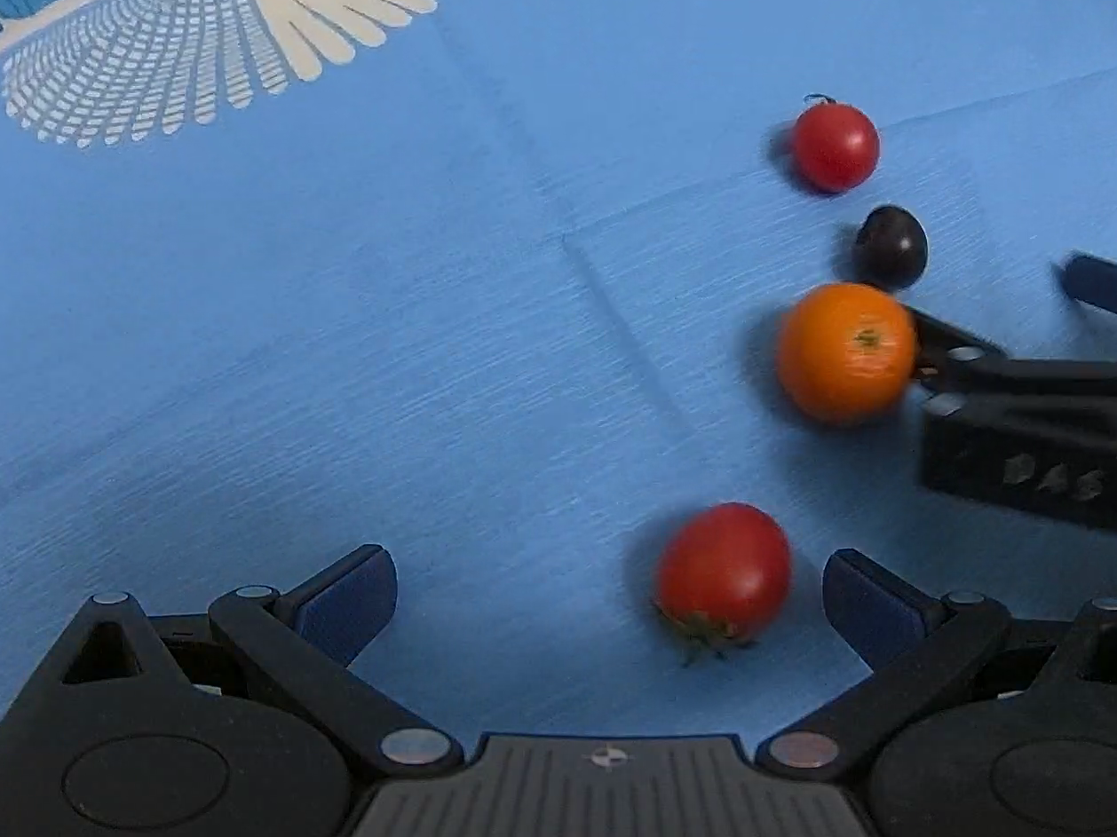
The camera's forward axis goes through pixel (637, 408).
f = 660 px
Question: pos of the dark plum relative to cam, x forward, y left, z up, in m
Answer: (0.181, -0.083, 0.044)

